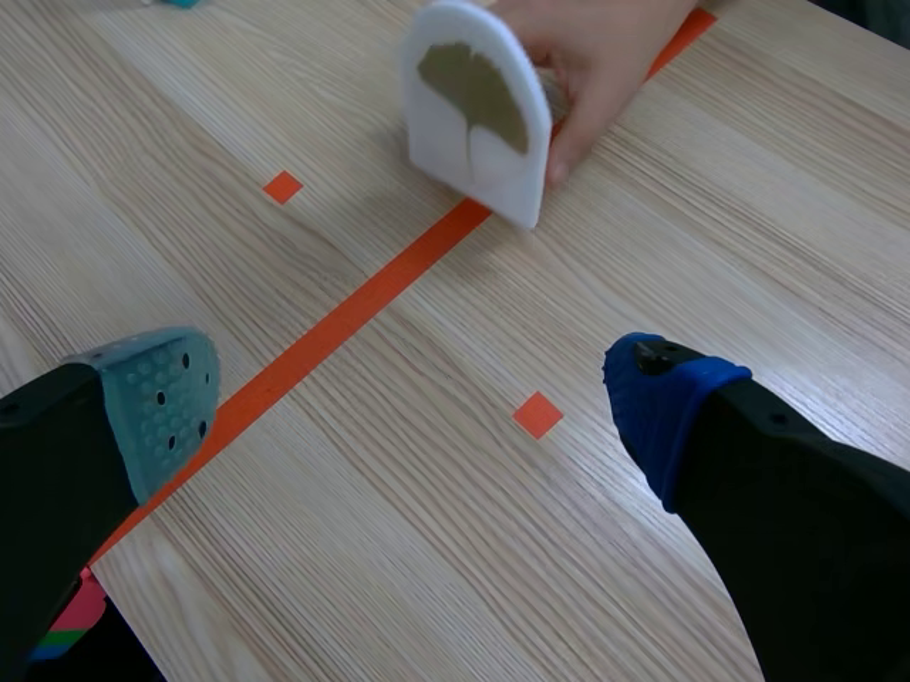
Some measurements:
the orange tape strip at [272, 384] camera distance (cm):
30
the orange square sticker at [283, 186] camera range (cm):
36
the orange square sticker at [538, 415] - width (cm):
2
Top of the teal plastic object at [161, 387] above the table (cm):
20
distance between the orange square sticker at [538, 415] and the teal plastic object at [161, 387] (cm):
22
